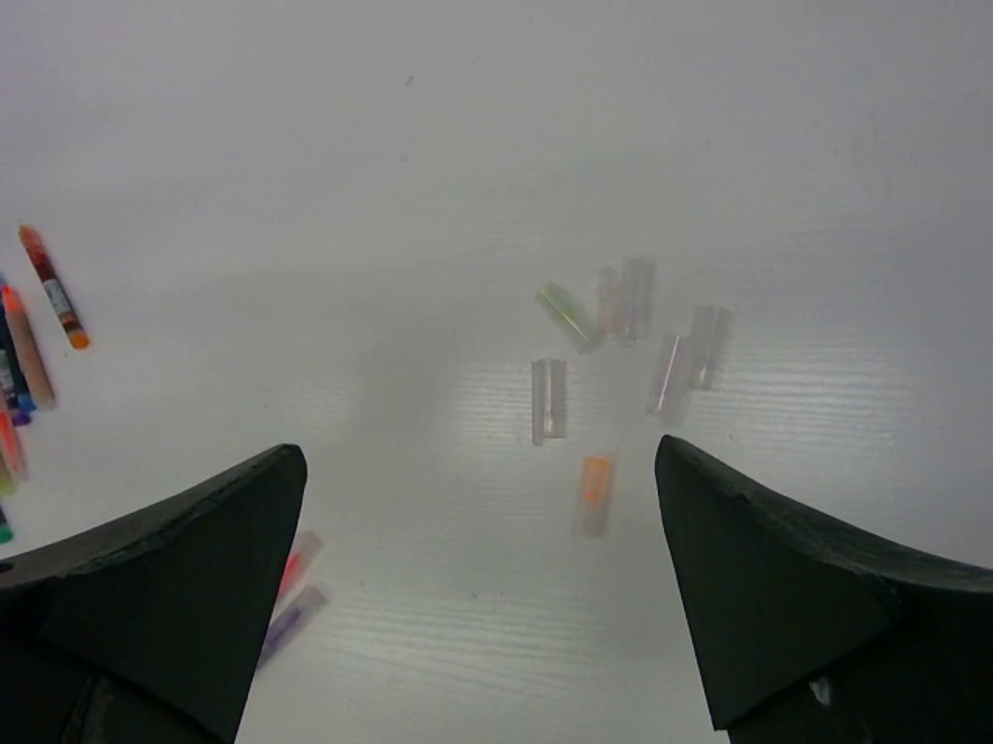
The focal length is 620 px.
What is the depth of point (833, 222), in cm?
28.6
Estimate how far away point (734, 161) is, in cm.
30.4
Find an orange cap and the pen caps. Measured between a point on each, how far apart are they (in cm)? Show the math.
Orange cap: at (593, 489), depth ≈ 30.3 cm
Pen caps: at (629, 299), depth ≈ 31.1 cm
Difference across the image ≈ 9.6 cm
Depth difference = 31.1 - 30.3 = 0.8 cm
Total distance = √(difference across the image² + depth difference²) = √(9.6² + 0.8²) = 9.6 cm
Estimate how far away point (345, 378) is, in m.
0.354
